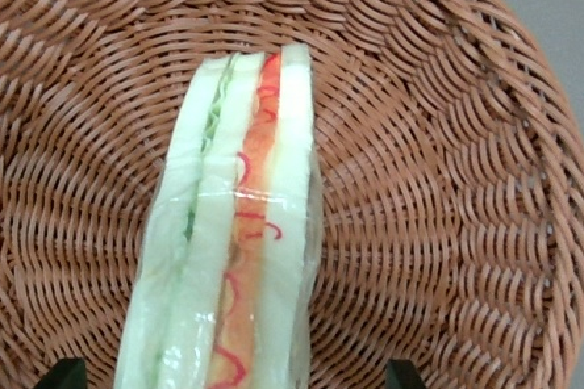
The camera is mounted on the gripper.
Q1. In a straight line, how far is the basket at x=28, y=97 from the fingertips, in meters?
A1. 0.159 m.

